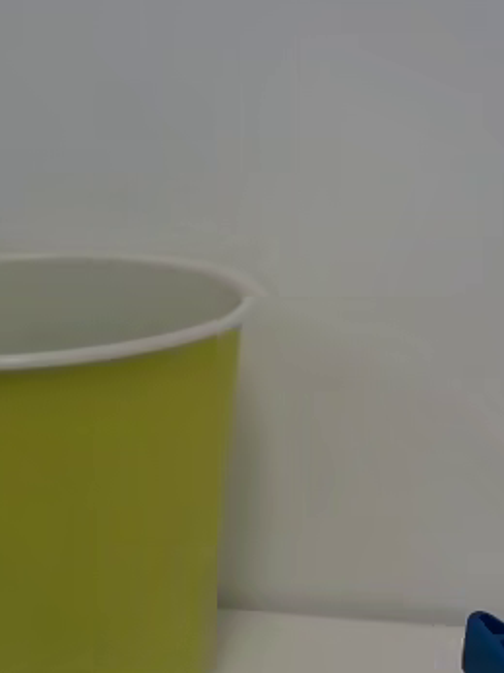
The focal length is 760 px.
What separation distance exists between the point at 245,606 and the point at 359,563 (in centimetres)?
8.2

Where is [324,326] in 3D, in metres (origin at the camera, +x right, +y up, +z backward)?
(0.041, 0.005, -0.441)

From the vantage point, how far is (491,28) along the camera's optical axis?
1.312ft

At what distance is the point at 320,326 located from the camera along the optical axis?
1.447ft

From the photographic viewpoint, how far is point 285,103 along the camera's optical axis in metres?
0.414

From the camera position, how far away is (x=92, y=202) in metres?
0.431

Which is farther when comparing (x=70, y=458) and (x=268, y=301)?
(x=268, y=301)

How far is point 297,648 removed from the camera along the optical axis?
0.449 meters

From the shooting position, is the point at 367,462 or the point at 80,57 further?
the point at 367,462

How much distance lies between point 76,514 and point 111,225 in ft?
0.683

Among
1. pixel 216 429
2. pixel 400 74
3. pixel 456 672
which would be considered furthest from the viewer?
pixel 456 672

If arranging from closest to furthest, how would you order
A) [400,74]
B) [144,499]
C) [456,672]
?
1. [144,499]
2. [400,74]
3. [456,672]

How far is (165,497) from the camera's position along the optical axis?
0.292m

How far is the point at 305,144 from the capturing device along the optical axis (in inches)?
16.44

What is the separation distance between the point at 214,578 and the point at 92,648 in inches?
3.07

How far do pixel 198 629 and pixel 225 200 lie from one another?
22.7 centimetres

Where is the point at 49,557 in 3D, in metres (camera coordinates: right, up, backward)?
(-0.076, -0.083, -0.274)

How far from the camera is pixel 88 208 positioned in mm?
432

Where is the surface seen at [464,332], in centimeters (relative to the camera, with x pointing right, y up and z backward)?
(11.7, 0.1, -43.7)

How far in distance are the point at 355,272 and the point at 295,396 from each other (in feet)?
0.261

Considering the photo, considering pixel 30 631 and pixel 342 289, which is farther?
pixel 342 289

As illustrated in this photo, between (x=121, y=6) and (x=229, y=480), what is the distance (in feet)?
0.892

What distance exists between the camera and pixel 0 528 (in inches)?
10.42
